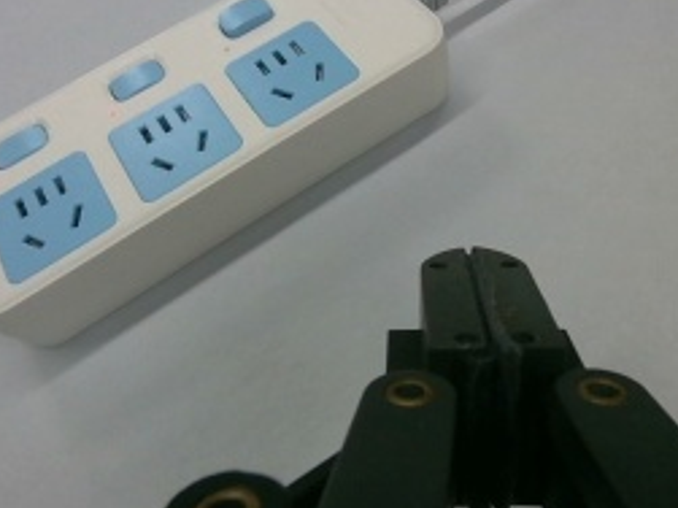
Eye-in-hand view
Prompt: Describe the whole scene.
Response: A white power strip with blue socket panels and blue switches lies at an angle on a plain, light grey surface. A black gripper with its jaws closed reaches in from the bottom right. Nothing is plugged into the sockets in view.

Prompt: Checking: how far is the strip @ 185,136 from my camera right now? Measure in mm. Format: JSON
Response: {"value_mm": 188}

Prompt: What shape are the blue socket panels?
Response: They are roughly square with rounded corners.

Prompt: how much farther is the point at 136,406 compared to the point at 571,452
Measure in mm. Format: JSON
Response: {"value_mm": 119}

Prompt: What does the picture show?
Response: A white power strip with blue sockets lies on a pale surface, with a black gripper in the foreground.

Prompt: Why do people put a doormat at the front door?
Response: So people can wipe dirt and water off their shoes before coming in.

